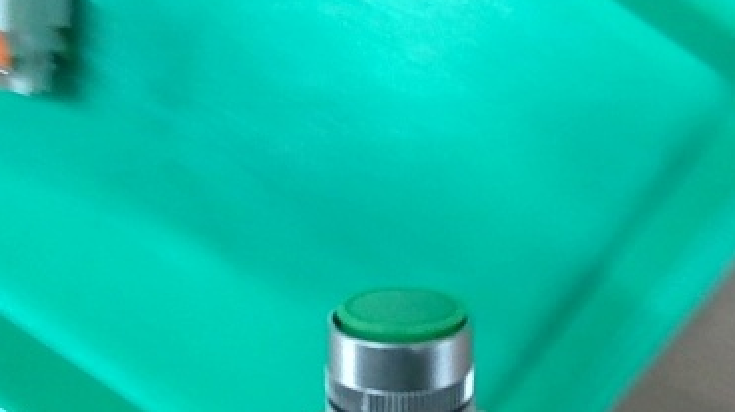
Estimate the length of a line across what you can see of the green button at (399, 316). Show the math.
True size ≈ 2.3 cm
Edges: (335, 316), (465, 316)
Size in pixels = 465 - 335 = 130 px
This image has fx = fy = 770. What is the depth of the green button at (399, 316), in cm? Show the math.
Depth = focal length · true size / size in pixels = 770 · 2.3 / 130 = 13.6 cm
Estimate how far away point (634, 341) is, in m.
0.220
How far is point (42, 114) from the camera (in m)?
0.260
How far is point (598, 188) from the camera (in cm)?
23.4
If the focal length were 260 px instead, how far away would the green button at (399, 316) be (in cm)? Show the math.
Depth = focal length · true size / size in pixels = 260 · 2.3 / 130 = 4.6 cm
